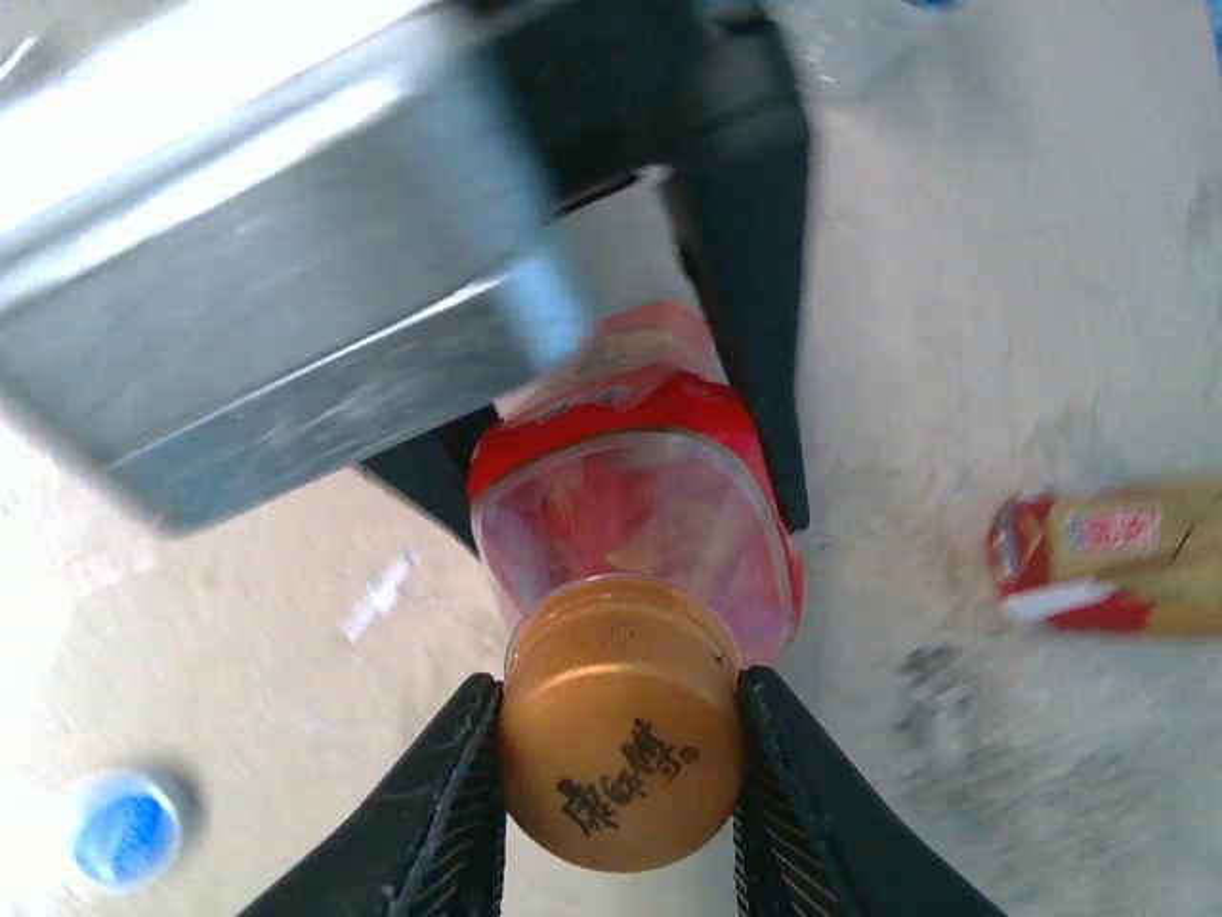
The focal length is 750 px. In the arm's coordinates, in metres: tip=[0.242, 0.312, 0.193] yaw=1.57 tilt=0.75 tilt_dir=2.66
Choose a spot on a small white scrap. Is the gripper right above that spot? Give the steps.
Small white scrap: at (384, 591)
Where the gripper would land: (419, 626)
Offset right in the image: about -0.012 m
Offset up in the image: about 0.013 m
Image right, in the arm's axes = (cos(yaw), sin(yaw)) = (cos(1.57), sin(1.57)) = (0.001, 1.000)
Image up, in the arm's axes = (-sin(yaw), cos(yaw)) = (-1.000, 0.001)
Move = offset right * image right + offset up * image up = -0.012 * (0.001, 1.000) + 0.013 * (-1.000, 0.001) = (-0.013, -0.012) m
Target = tip + move = (0.242, 0.312) + (-0.013, -0.012) = (0.229, 0.300) m
Distance to move = sqrt((-0.013)^2 + (-0.012)^2) = 0.018 m
Lined up (within 0.02 m)? 0.018 < 0.02, so yes
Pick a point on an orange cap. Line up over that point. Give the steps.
Orange cap: at (621, 730)
Where the gripper would land: (419, 626)
Offset right in the image: about -0.005 m (as if seen from straight overhead; perspective puts the point's pixel right of the landing spot)
Offset up in the image: about 0.000 m
Image right, in the arm's axes = (cos(yaw), sin(yaw)) = (cos(1.57), sin(1.57)) = (0.001, 1.000)
Image up, in the arm's axes = (-sin(yaw), cos(yaw)) = (-1.000, 0.001)
Move = offset right * image right + offset up * image up = -0.005 * (0.001, 1.000) + 0.000 * (-1.000, 0.001) = (0.000, -0.005) m
Target = tip + move = (0.242, 0.312) + (0.000, -0.005) = (0.242, 0.307) m
Distance to move = sqrt(0.000^2 + (-0.005)^2) = 0.005 m
Already lined up (within 0.02 m)? 0.005 < 0.02, so yes
